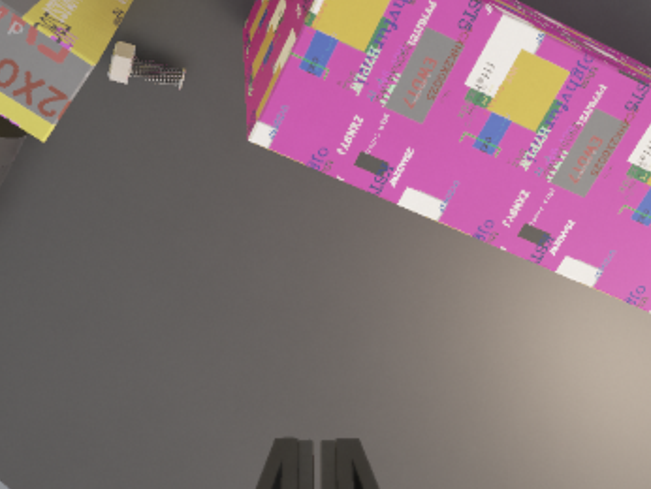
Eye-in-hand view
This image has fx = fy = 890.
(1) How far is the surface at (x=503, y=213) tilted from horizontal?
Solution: 0°
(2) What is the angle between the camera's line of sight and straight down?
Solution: 26°
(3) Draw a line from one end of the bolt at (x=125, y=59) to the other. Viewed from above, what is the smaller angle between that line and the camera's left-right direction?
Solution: 18°
